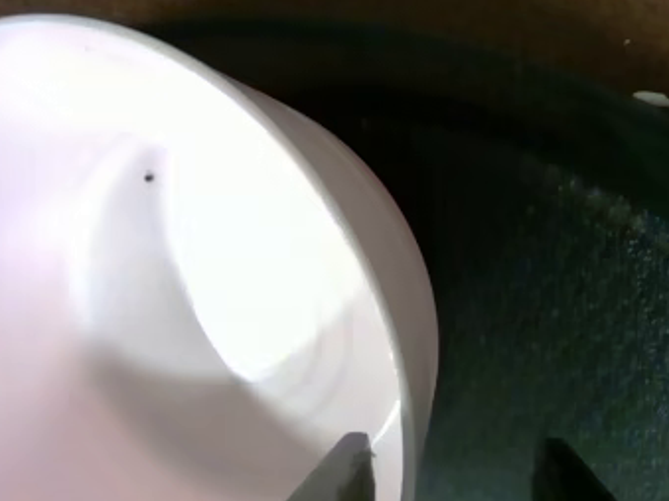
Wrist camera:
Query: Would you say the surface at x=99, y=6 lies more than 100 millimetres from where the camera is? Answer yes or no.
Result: yes
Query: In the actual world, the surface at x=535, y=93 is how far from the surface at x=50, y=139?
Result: approx 96 millimetres
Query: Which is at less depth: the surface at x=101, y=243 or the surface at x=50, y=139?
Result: The surface at x=50, y=139, by the look of it.
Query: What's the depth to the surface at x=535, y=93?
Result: About 113 millimetres from the camera.
